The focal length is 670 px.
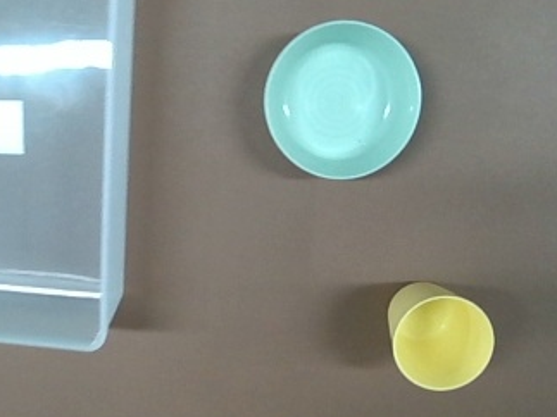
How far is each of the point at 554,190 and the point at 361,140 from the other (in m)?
0.169

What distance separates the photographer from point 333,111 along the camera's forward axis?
570mm

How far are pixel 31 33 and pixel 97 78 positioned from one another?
0.066 m

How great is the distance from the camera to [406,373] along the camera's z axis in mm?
515

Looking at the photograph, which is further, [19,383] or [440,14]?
[19,383]

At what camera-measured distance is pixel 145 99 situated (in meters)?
0.568

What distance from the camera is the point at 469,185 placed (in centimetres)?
58.1

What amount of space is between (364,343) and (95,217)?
264mm

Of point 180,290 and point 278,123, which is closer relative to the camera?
point 278,123

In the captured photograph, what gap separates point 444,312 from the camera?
22.75 inches

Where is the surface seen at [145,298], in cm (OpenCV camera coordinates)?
(-12.0, 8.2, 59.1)

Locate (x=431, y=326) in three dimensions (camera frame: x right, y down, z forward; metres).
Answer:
(0.134, 0.104, 0.591)

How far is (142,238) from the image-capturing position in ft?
1.916

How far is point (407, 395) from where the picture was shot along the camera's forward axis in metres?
0.606

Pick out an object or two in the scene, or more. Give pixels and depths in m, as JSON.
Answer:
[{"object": "cup", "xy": [442, 336], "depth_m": 0.582}, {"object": "bowl", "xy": [344, 99], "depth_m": 0.569}]

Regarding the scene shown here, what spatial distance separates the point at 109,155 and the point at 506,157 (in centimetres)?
32.7

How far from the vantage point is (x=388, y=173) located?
0.579m
